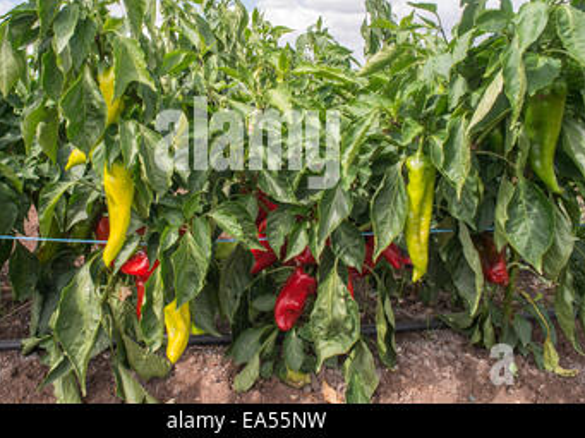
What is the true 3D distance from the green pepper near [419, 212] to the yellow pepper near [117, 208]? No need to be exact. They're about 400 mm apart.
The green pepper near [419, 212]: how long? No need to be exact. It's about 168 mm long.
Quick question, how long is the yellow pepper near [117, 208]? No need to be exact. Somewhere around 138 mm.
